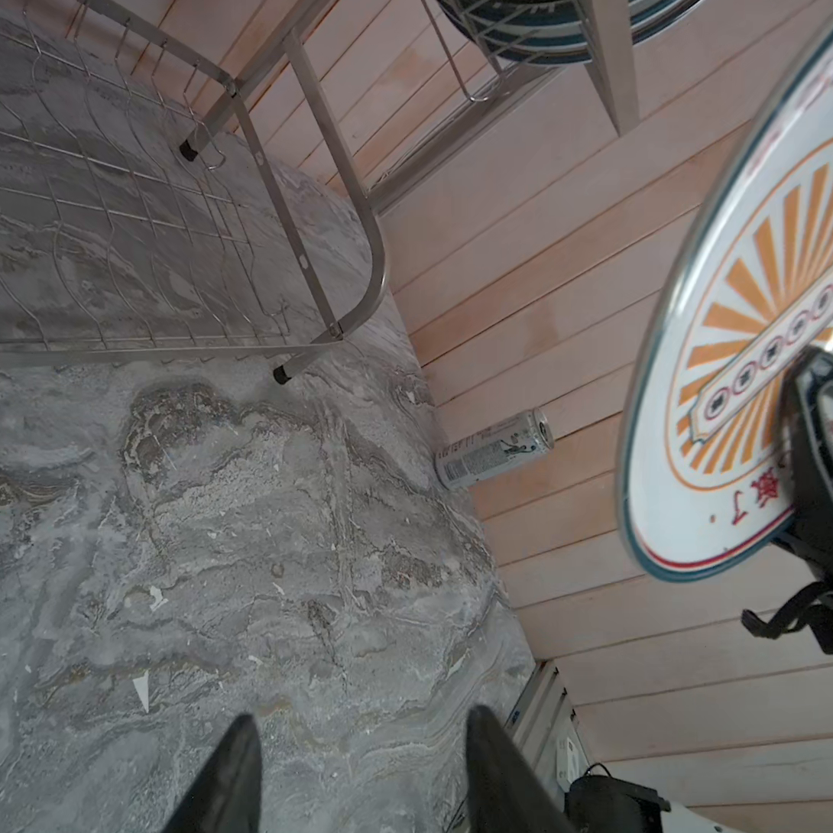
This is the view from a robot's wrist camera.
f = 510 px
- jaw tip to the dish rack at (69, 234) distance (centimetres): 39.3
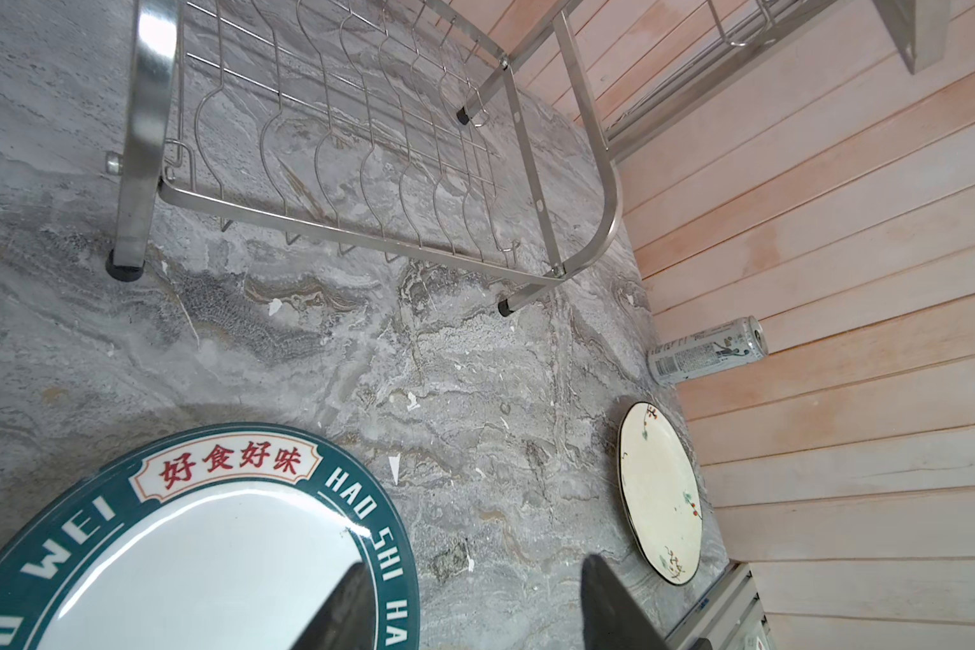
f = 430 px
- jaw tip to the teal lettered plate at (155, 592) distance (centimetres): 19.9
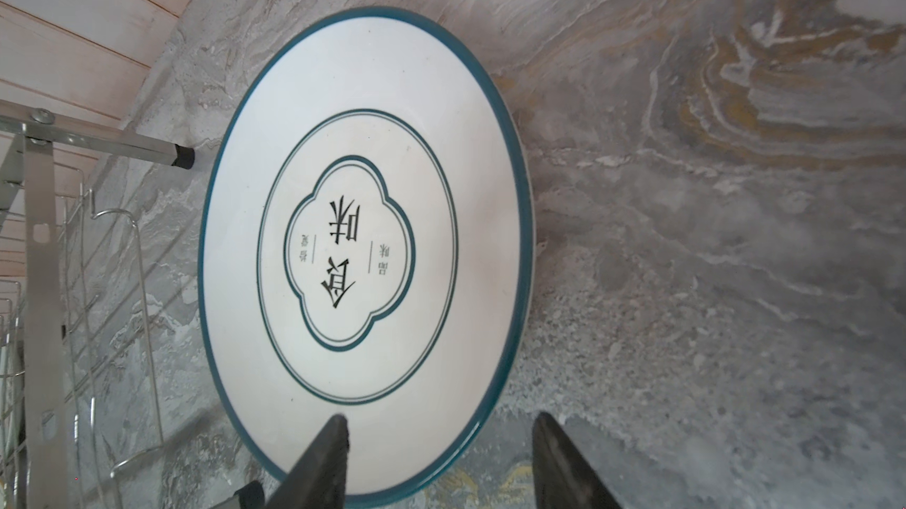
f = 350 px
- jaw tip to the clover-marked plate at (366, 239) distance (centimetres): 9.7
